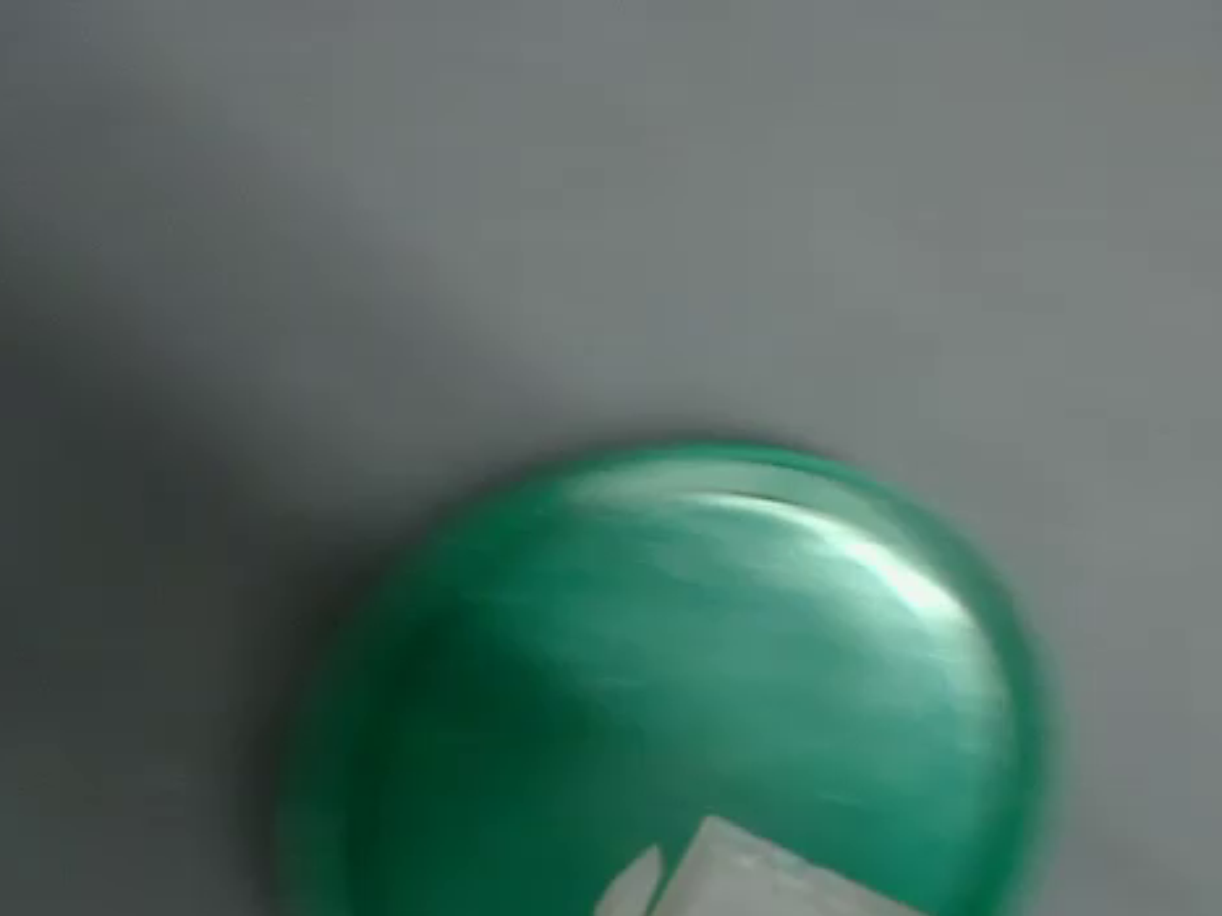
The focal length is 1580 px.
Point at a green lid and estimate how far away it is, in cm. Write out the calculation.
Location: (645, 642)
Opposite edges: (281, 809), (1030, 646)
Size in pixels = sqrt((1030 - 281)^2 + (809 - 646)^2) = 767 px
Actual size ≈ 9.2 cm
Distance from the camera = focal length * actual size / size in pixels = 1580 * 9.2 / 767 = 19.0 cm
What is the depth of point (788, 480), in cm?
18.2
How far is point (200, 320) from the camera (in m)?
0.169
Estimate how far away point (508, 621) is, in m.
0.182
